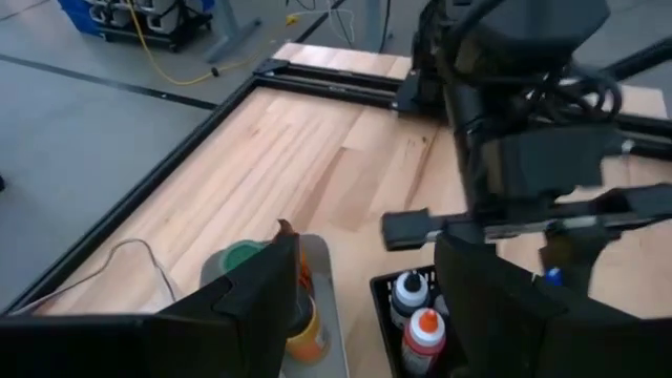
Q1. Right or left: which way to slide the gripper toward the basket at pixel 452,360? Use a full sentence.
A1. Horizontally, the basket at pixel 452,360 is offset from the gripper to the right.

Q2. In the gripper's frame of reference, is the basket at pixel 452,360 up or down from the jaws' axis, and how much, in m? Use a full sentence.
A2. In gripper coordinates, the vertical correction needed to align with the basket at pixel 452,360 is 0.207 m down.

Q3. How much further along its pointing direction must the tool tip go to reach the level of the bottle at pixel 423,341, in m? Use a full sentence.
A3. In the gripper's forward direction, the gap from the tips to the bottle at pixel 423,341 measures 0.122 m.

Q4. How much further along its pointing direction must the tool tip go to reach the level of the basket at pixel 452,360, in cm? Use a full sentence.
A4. The approach-axis offset between the TCP and the basket at pixel 452,360 is 15.3 cm.

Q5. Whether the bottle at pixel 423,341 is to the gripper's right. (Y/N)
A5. Y

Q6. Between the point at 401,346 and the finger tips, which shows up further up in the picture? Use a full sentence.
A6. The finger tips are further up in the picture.

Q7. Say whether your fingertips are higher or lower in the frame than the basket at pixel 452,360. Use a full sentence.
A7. The fingertips are higher in the frame.

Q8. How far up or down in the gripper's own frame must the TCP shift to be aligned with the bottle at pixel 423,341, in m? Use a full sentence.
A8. The up/down offset of the bottle at pixel 423,341 from the tool axis, in the end effector's frame, is 0.154 m down.

